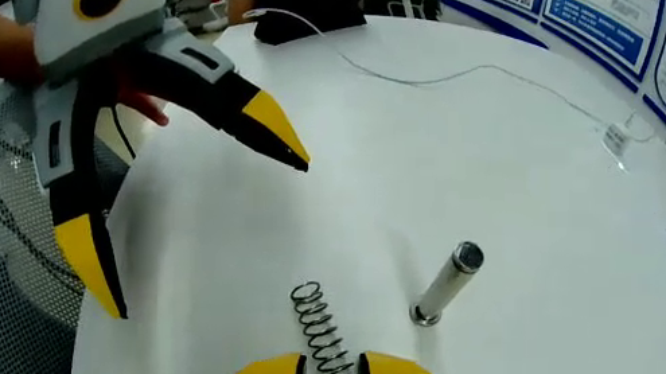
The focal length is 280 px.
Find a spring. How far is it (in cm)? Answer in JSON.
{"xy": [320, 334], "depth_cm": 12.8}
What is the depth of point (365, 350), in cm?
12.4
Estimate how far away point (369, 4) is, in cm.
176.7
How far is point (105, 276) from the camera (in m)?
0.09
